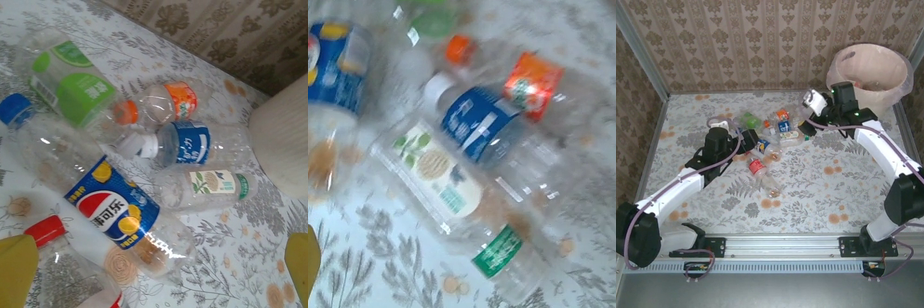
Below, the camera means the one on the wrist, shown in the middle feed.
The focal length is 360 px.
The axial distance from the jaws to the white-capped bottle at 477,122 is 19 centimeters.
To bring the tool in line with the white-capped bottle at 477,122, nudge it left.
